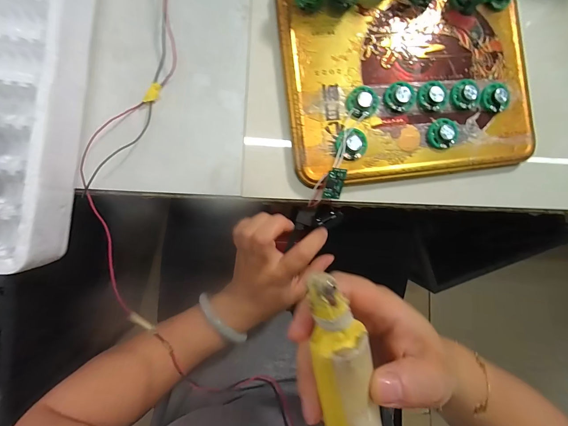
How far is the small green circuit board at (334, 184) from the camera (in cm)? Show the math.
Opposite edges: (338, 168), (330, 200)
Actual size ≈ 2.9 cm
Apparent size = √((338 − 330)² + (200 − 168)²) = 33 px
Focal length ≈ 280 px
Depth = focal length × actual size / apparent size = 280 × 2.9 / 33 = 24.6 cm
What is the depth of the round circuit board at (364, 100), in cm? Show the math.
Opposite edges: (345, 102), (379, 102)
Actual size ≈ 3.0 cm
Apparent size = 379 − 345 = 34 px
Depth = focal length × actual size / apparent size = 280 × 3.0 / 34 = 24.7 cm
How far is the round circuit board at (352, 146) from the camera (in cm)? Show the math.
Opposite edges: (334, 144), (367, 144)
Actual size ≈ 2.9 cm
Apparent size = 367 − 334 = 33 px
Depth = focal length × actual size / apparent size = 280 × 2.9 / 33 = 24.6 cm
